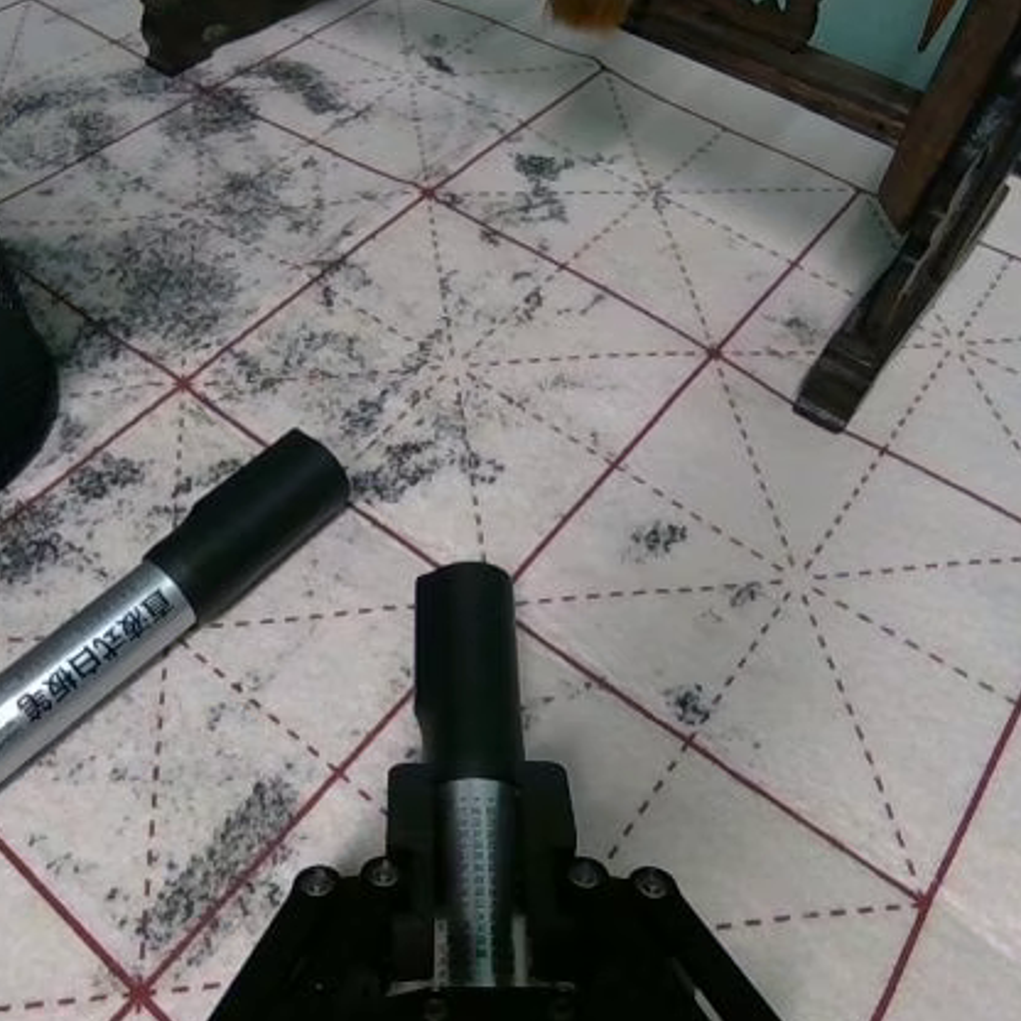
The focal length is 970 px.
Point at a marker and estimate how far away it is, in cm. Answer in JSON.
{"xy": [285, 492], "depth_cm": 20.9}
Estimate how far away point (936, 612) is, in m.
0.212
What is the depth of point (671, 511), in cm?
22.7
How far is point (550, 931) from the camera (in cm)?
14.0
